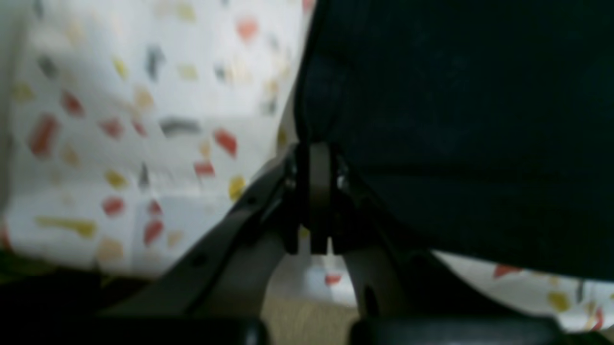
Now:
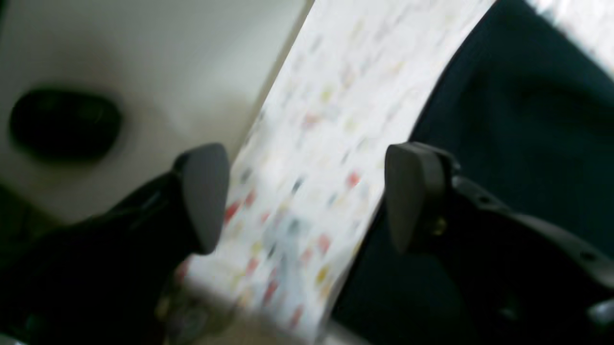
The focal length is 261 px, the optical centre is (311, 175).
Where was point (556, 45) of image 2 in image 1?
out of view
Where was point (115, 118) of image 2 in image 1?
out of view
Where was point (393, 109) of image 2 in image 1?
out of view
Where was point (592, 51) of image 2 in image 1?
out of view
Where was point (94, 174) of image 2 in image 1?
out of view
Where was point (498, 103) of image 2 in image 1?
out of view
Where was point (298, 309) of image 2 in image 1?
hidden
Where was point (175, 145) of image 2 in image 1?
out of view
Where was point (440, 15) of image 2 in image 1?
out of view
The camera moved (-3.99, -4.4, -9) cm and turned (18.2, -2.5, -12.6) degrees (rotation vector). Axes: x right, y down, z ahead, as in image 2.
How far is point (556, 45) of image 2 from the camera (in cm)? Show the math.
In image 1: out of view, so can't triangulate
Depth ≈ 25.2 cm
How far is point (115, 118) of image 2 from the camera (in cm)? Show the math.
In image 1: out of view, so can't triangulate
Depth ≈ 25.8 cm
